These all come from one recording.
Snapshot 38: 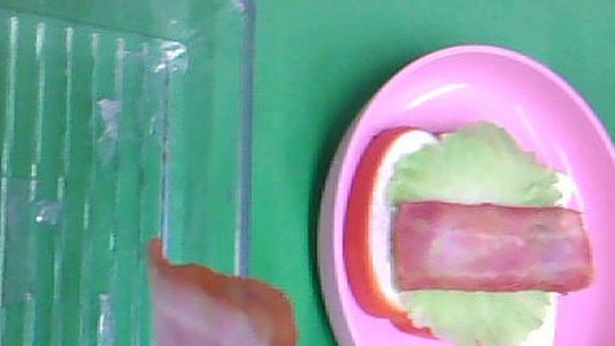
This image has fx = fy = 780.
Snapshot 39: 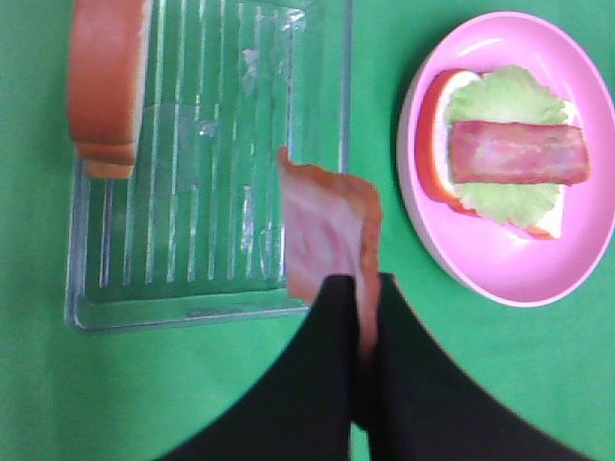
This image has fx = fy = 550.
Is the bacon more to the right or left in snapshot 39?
Right
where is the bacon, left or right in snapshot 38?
Right
